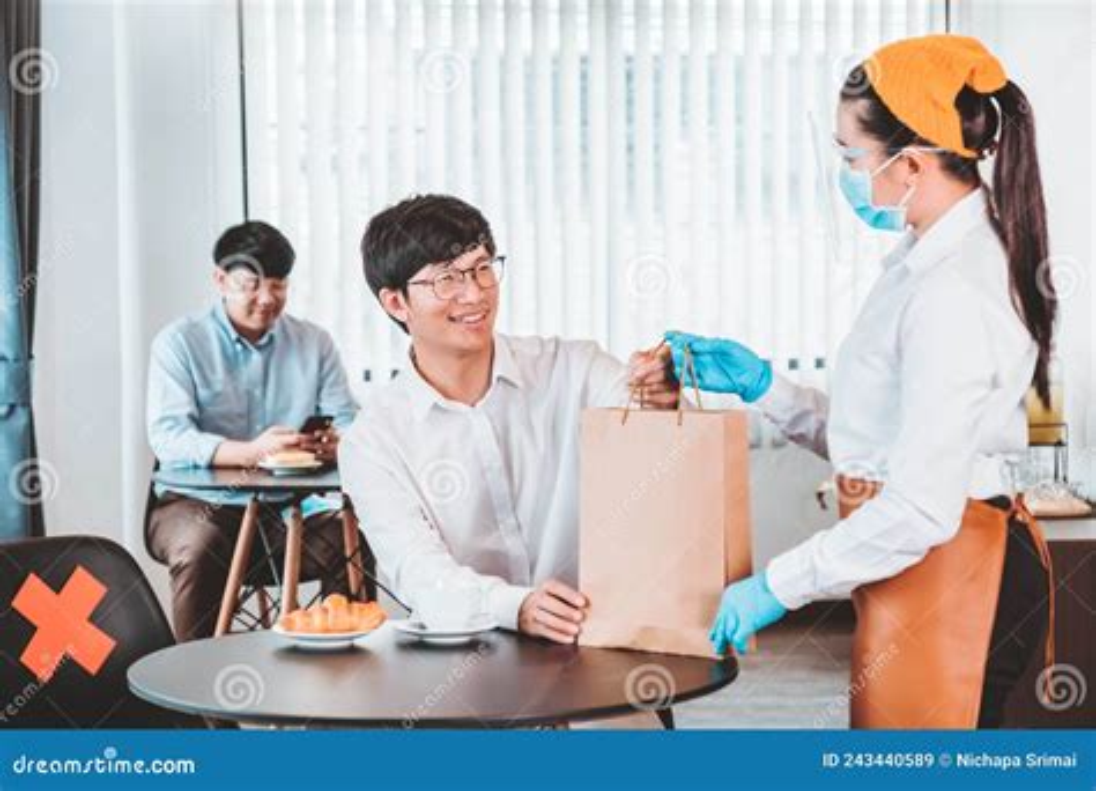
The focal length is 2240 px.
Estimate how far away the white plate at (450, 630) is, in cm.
283.1
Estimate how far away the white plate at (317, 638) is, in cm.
280.6
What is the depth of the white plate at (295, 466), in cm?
461.9
